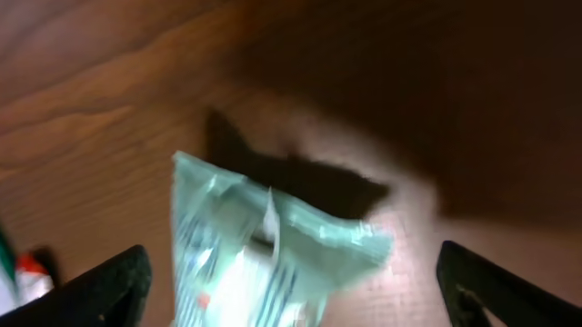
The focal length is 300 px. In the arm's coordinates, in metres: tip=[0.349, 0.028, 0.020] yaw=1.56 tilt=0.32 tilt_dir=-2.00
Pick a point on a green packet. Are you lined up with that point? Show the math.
Green packet: at (267, 253)
Going straight down, the gripper lands at: (294, 256)
Error right in the image ≈ -0.009 m
Error up in the image ≈ 0.000 m
Image right, in the arm's axes = (cos(yaw), sin(yaw)) = (cos(1.56), sin(1.56)) = (0.011, 1.000)
Image up, in the arm's axes = (-sin(yaw), cos(yaw)) = (-1.000, 0.011)
Move = error right × image right + error up × image up = -0.009 × (0.011, 1.000) + 0.000 × (-1.000, 0.011) = (0.000, -0.009) m
Target = tip + move = (0.349, 0.028) + (0.000, -0.009) = (0.349, 0.019) m
Distance to move = √(0.000² + (-0.009)²) = 0.009 m
Lined up (within 0.02 m)? 0.009 < 0.02, so yes
